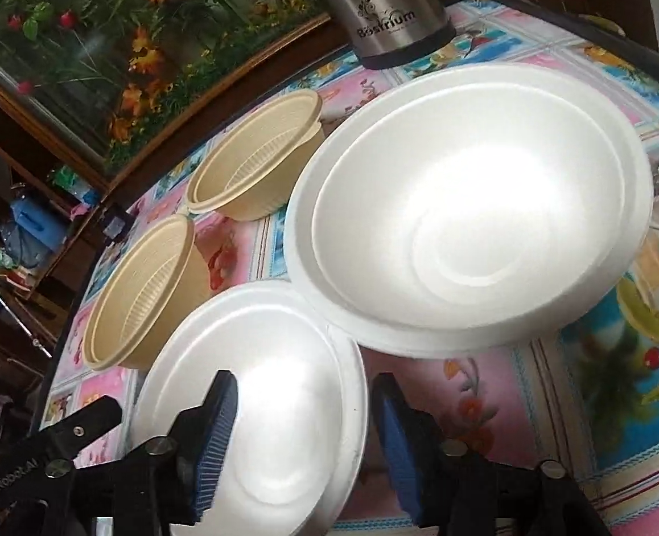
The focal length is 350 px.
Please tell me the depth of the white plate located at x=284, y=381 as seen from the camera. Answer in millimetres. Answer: approximately 159 mm
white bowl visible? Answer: yes
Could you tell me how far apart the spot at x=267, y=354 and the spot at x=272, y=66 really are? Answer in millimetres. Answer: approximately 1116 mm
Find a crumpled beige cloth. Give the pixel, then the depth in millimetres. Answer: crumpled beige cloth not visible
